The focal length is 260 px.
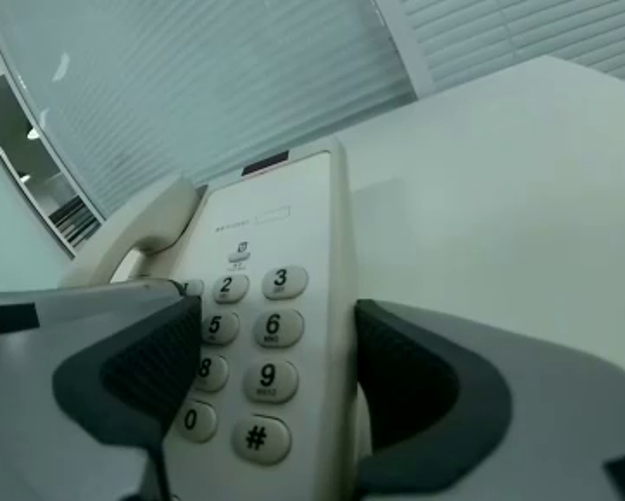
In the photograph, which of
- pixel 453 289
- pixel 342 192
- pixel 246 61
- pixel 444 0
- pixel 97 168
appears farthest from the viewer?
pixel 97 168

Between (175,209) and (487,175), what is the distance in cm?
25.1

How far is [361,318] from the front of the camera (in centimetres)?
9.3

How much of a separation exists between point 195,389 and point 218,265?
6.4cm

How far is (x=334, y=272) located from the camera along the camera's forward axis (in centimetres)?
10.6

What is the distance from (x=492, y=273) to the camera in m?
0.161

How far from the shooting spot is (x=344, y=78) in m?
0.358

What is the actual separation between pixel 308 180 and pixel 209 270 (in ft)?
0.243

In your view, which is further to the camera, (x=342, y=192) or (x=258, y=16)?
(x=258, y=16)

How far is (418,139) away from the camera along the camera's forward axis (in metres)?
0.278

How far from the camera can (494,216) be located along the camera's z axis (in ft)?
0.591

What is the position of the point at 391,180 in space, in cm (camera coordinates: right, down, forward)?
(8.3, -6.9, 26.1)

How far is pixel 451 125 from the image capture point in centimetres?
26.3

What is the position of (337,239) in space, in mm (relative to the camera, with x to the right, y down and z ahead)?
(11, -5, 113)

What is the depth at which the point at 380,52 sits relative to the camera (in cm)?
31.9

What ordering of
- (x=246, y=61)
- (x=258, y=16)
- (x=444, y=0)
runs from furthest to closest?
(x=246, y=61)
(x=258, y=16)
(x=444, y=0)

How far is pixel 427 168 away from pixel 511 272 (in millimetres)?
134

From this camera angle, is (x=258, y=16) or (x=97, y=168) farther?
(x=97, y=168)

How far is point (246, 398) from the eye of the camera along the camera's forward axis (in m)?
0.087

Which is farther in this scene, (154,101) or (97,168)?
(97,168)

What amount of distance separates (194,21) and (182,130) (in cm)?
23.4

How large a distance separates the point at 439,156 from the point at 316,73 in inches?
9.99

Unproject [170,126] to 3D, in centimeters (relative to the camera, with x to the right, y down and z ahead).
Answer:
(-31.6, -26.1, 47.5)
